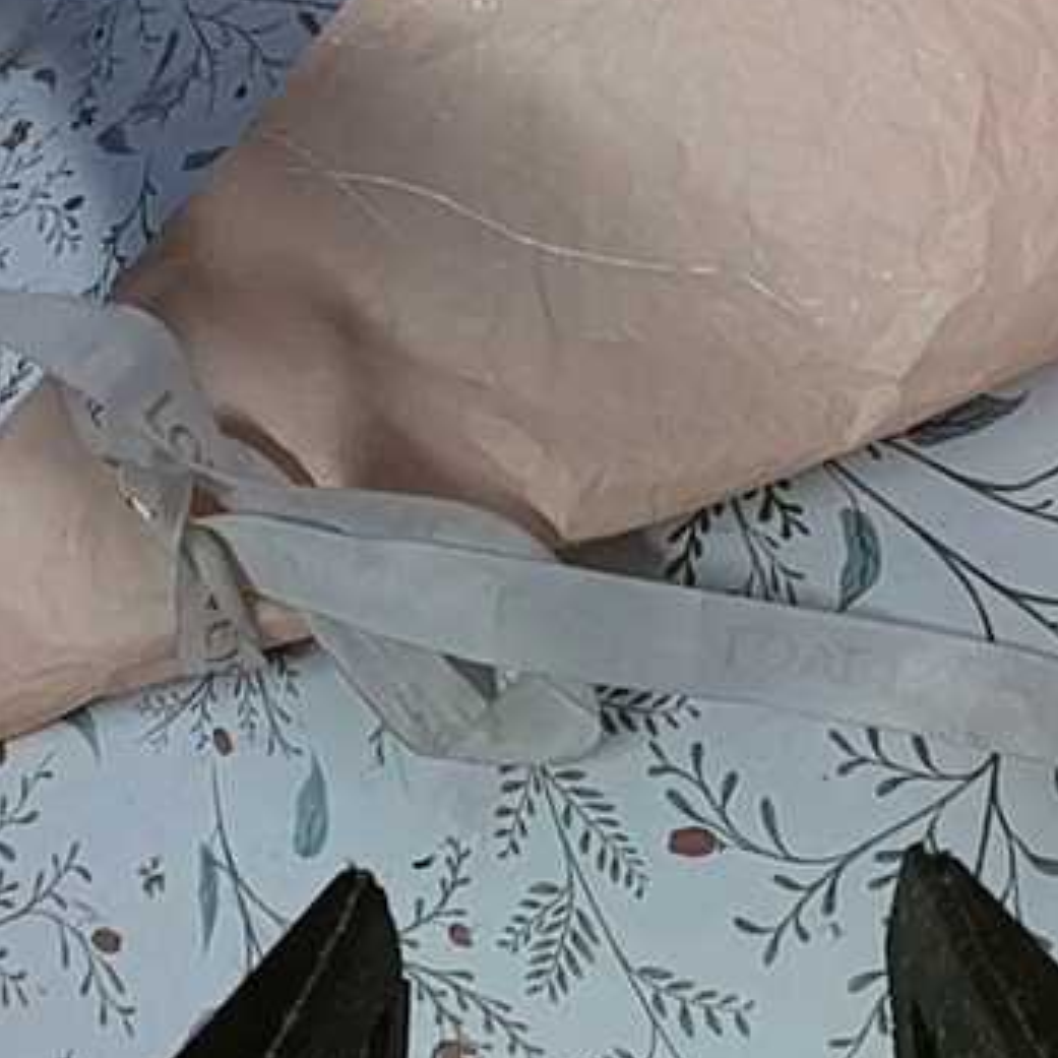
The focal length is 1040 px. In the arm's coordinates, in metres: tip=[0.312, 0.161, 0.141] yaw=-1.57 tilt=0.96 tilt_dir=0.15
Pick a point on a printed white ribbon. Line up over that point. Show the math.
Printed white ribbon: pixel (477, 641)
Spot straight below the gripper: (775, 910)
Error right in the image ~ -0.061 m
Error up in the image ~ 0.061 m
Image right, in the arm's axes = (cos(yaw), sin(yaw)) = (cos(-1.57), sin(-1.57)) = (0.001, -1.000)
Image up, in the arm's axes = (-sin(yaw), cos(yaw)) = (1.000, 0.001)
Move = error right * image right + error up * image up = -0.061 * (0.001, -1.000) + 0.061 * (1.000, 0.001) = (0.061, 0.061) m
New position = tip + move = (0.312, 0.161) + (0.061, 0.061) = (0.373, 0.222) m
Length of the move = sqrt(0.061**2 + 0.061**2) = 0.086 m
Lined up before the move (within 0.02 m)? 0.086 >= 0.02, so no
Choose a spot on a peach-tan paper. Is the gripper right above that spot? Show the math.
Peach-tan paper: pixel (745, 129)
Spot straight below the gripper: (775, 910)
Error right in the image ~ 0.011 m, after correcting for the viewing angle (in raw pixels, the point is left of the landing spot)
Error up in the image ~ 0.162 m
Image right, in the arm's axes = (cos(yaw), sin(yaw)) = (cos(-1.57), sin(-1.57)) = (0.001, -1.000)
Image up, in the arm's axes = (-sin(yaw), cos(yaw)) = (1.000, 0.001)
Move = error right * image right + error up * image up = 0.011 * (0.001, -1.000) + 0.162 * (1.000, 0.001) = (0.162, -0.011) m
New position = tip + move = (0.312, 0.161) + (0.162, -0.011) = (0.474, 0.150) m
Length of the move = sqrt(0.162**2 + (-0.011)**2) = 0.162 m
Lined up (within 0.02 m)? 0.162 >= 0.02, so no
